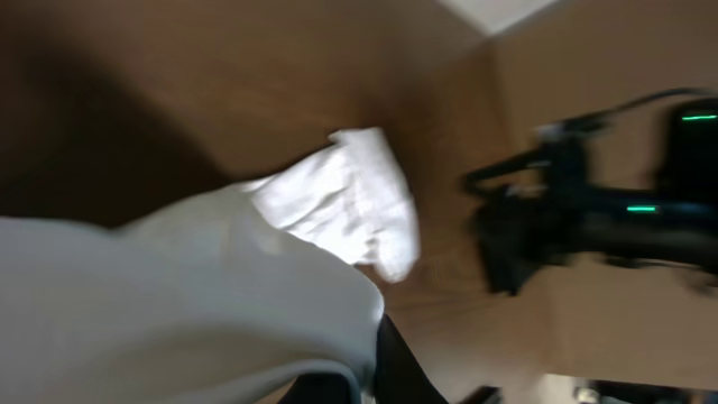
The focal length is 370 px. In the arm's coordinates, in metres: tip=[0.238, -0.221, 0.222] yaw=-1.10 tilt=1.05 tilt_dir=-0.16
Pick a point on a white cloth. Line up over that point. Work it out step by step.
White cloth: at (140, 326)
Where the gripper would land: (152, 324)
Error right in the picture: about -0.005 m
Error up in the picture: about -0.001 m
Picture right, in the arm's axes = (cos(yaw), sin(yaw)) = (cos(-1.10), sin(-1.10)) = (0.454, -0.891)
Picture up, in the arm's axes = (-sin(yaw), cos(yaw)) = (0.891, 0.454)
Move = error right * picture right + error up * picture up = -0.005 * (0.454, -0.891) + (-0.001) * (0.891, 0.454) = (-0.003, 0.004) m
Target = tip + move = (0.238, -0.221) + (-0.003, 0.004) = (0.235, -0.217) m
Distance to move = sqrt((-0.003)^2 + 0.004^2) = 0.005 m
Already lined up (within 0.02 m)? 0.005 < 0.02, so yes
